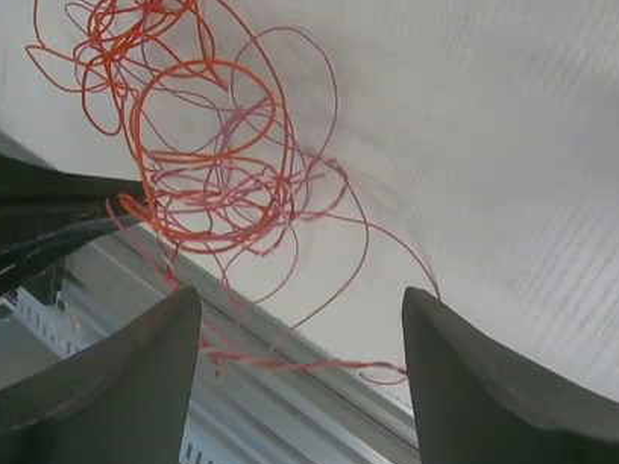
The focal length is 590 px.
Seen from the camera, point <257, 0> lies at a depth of three hundred twenty-one millimetres.
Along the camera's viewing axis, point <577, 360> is two hundred seventy-six millimetres out.
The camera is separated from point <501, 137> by two hundred seventy-one millimetres.
